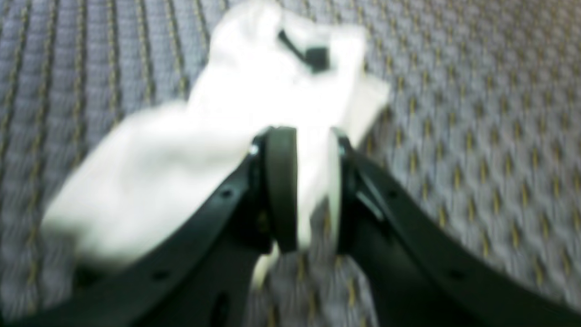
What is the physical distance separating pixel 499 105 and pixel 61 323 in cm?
33.1

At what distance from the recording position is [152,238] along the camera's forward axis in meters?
0.206

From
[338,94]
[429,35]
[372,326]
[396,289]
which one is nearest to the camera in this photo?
[396,289]

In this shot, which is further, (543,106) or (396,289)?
(543,106)

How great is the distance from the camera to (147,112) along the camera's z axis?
0.262 meters

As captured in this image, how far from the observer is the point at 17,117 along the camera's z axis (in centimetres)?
25.7

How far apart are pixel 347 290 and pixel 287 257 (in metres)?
0.046

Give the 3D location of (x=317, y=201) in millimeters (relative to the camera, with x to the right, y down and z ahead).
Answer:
(20, 29, 226)

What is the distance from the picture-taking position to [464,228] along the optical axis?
0.722 ft

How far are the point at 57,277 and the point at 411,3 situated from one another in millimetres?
402

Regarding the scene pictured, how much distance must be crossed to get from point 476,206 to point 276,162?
0.202 meters

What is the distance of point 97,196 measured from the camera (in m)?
0.218

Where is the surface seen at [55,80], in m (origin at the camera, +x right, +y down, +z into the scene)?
(-0.200, -0.071, 0.274)

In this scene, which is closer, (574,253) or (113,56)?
(574,253)

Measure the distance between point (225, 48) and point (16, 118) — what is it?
175 mm

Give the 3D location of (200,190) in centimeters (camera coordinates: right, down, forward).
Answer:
(-6.3, 2.0, 22.2)

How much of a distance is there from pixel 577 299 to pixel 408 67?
0.229 m

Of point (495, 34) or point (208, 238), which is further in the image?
point (495, 34)

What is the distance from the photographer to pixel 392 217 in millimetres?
72

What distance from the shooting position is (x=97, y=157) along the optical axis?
230 mm

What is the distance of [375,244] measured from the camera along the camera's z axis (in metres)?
0.080

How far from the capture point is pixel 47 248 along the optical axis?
211mm

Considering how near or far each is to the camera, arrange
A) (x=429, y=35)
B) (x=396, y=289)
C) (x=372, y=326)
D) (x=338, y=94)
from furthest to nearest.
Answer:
(x=429, y=35)
(x=338, y=94)
(x=372, y=326)
(x=396, y=289)
